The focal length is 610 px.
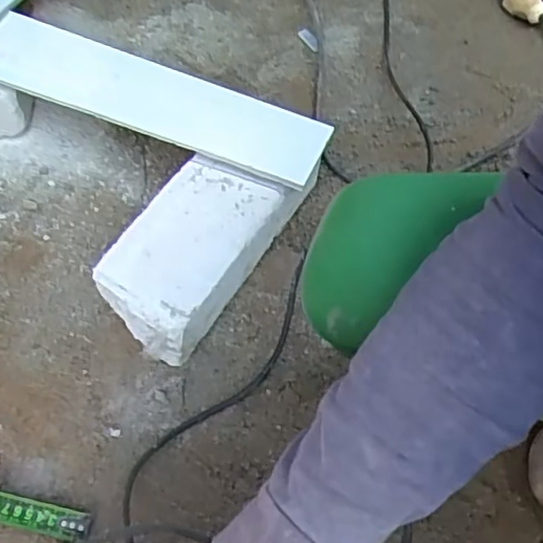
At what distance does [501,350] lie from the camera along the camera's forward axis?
0.883ft

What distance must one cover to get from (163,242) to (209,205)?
0.064 meters

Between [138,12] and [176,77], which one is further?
[138,12]

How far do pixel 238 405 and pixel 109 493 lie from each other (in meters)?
0.138

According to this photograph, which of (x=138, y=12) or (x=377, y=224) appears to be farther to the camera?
(x=138, y=12)

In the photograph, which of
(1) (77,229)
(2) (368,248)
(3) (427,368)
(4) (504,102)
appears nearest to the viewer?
(3) (427,368)

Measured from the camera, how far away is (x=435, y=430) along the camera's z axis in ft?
0.891

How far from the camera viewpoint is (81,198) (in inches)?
28.15

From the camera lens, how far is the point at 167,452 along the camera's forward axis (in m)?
0.565

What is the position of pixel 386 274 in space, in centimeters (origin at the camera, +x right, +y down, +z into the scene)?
(6.5, 0.1, 34.8)

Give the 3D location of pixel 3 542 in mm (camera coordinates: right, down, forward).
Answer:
(-225, 228, 522)

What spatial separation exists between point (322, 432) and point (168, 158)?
51.7 centimetres

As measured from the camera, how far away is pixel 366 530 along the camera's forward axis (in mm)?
277

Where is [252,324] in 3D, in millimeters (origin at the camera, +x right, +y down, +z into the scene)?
(-20, 55, 639)

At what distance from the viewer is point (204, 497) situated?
21.56 inches

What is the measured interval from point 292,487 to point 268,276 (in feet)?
1.301

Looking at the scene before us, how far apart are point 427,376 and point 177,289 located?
336 mm

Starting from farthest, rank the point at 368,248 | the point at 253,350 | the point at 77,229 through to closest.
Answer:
the point at 77,229 → the point at 253,350 → the point at 368,248

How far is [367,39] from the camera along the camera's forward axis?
899mm

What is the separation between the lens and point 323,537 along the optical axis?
27.3 centimetres

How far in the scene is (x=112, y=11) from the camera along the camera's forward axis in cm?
88.5

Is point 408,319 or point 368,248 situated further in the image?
point 368,248

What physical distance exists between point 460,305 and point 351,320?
0.308 feet
